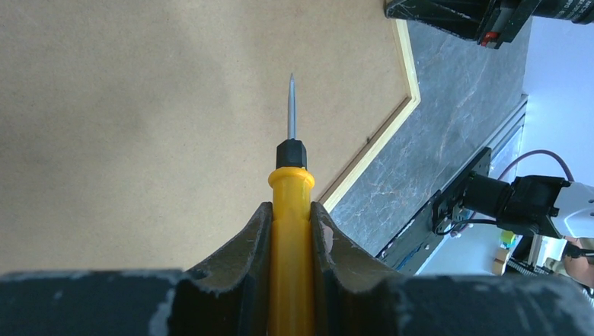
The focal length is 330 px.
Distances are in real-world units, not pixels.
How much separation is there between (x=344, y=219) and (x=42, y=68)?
11.31 inches

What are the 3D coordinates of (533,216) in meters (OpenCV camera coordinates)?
(0.336, 0.069, 0.464)

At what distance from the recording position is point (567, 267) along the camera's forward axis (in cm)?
132.2

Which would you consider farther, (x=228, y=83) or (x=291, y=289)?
(x=228, y=83)

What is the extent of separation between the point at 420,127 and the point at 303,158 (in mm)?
323

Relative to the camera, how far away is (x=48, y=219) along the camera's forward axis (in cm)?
16.7

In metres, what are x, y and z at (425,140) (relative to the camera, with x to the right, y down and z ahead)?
(0.171, -0.037, 0.438)

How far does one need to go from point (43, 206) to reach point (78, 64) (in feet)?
0.239

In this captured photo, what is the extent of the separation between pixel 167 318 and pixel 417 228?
1.670 ft

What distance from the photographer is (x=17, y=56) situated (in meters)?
0.142

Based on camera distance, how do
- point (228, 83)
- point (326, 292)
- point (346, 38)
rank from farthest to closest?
point (346, 38), point (228, 83), point (326, 292)

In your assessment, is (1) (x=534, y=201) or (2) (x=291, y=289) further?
(1) (x=534, y=201)

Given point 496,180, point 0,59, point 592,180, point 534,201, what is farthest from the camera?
point 592,180

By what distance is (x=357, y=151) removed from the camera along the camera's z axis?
1.084 ft

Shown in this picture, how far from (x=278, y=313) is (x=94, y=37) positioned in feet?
0.505

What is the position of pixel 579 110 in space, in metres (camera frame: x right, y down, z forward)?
(0.561, -0.114, 0.649)

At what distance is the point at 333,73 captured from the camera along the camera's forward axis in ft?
0.907

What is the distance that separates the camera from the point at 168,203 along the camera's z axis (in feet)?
0.685

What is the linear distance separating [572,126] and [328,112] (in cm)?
66.7

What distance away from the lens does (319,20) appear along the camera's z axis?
25.0cm

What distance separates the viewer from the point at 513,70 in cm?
60.1

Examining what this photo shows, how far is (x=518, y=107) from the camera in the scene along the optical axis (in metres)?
0.682

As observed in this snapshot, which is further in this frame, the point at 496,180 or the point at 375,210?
the point at 496,180
